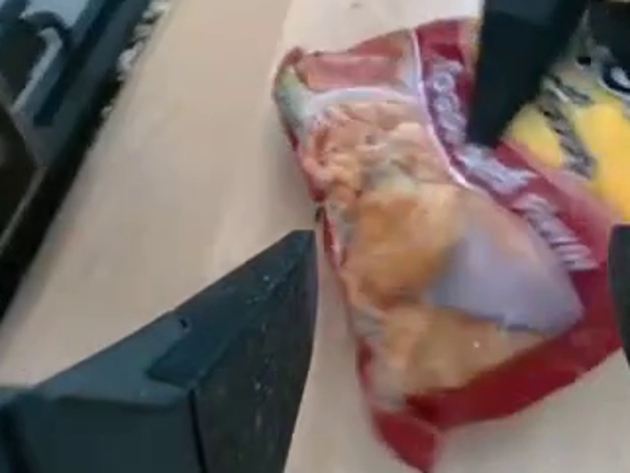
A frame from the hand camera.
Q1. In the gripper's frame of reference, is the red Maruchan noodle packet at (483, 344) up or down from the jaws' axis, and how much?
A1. down 37 mm

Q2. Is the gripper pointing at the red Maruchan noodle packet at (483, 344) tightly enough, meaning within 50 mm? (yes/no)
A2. yes

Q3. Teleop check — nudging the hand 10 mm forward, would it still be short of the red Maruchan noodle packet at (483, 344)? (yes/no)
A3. yes

